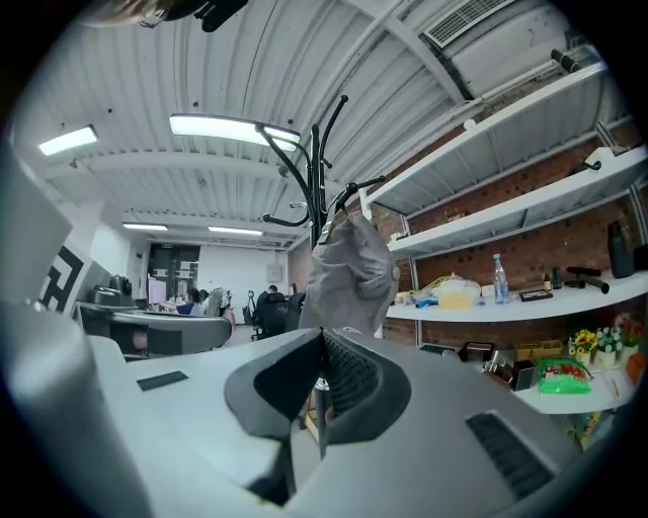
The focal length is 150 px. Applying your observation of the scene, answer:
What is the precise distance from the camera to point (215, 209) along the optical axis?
274.8cm

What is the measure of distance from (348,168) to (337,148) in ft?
1.38

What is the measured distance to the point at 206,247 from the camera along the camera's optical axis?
4106 millimetres

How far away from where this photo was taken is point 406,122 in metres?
1.27

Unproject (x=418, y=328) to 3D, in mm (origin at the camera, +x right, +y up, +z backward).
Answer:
(864, -665, -1195)

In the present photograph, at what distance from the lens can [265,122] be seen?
4.091ft

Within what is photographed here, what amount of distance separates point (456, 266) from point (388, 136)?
1.63 metres

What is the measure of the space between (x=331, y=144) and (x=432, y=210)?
1.39 metres

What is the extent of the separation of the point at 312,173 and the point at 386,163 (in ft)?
5.28

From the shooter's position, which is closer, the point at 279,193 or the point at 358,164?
the point at 358,164

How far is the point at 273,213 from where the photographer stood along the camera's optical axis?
324.5 cm

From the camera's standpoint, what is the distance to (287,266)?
200.81 inches

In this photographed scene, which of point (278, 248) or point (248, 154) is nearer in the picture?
point (248, 154)

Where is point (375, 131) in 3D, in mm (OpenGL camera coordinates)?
(586, 1450, -1427)

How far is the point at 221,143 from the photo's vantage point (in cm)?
136.9

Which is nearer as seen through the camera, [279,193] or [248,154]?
[248,154]

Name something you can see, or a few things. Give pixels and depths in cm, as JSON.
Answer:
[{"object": "rack", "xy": [319, 162], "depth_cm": 39.1}]

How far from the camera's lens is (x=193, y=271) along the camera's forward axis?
3.83 meters
